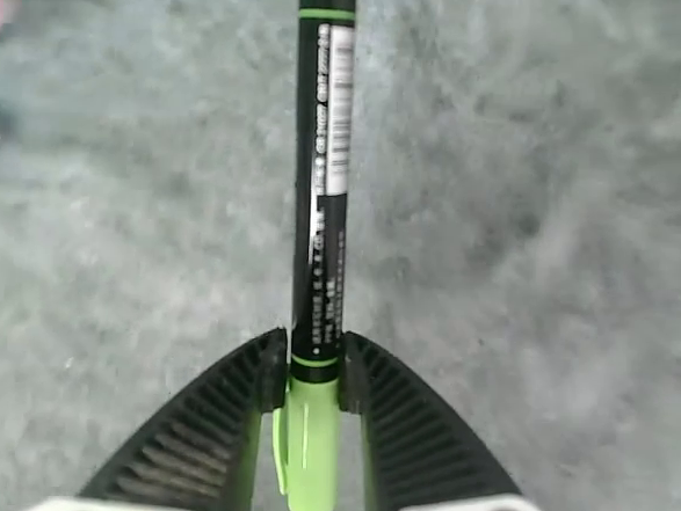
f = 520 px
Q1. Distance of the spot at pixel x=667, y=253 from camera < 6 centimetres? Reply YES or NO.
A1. NO

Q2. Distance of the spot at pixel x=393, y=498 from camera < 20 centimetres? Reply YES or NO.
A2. YES

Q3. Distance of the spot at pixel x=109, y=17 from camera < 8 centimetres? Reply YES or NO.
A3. NO

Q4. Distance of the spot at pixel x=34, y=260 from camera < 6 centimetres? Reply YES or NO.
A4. NO

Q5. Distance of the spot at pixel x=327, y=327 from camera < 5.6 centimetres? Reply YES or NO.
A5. NO

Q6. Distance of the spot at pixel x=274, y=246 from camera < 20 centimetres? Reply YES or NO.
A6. YES

